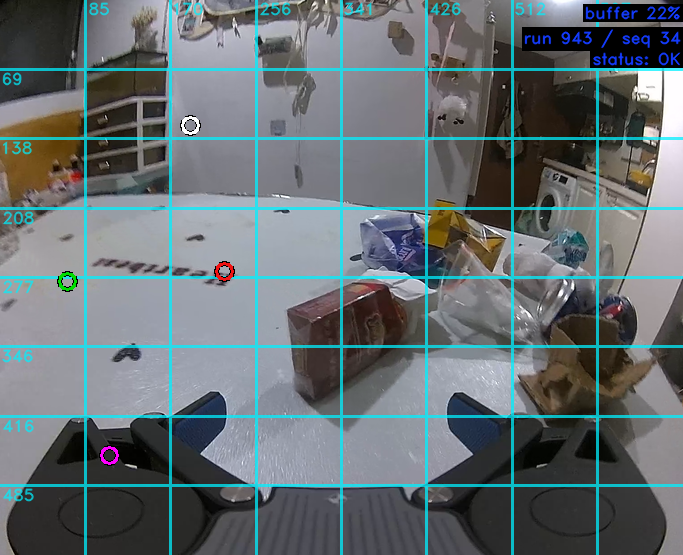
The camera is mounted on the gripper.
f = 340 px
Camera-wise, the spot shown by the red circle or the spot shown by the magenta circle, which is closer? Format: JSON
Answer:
{"result": "spot shown by the magenta circle"}
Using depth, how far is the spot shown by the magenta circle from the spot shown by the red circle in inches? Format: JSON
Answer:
{"result_in": 12.5}
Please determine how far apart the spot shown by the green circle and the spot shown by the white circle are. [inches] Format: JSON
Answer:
{"result_in": 41.1}
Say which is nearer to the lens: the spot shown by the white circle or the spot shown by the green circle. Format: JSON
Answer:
{"result": "spot shown by the green circle"}
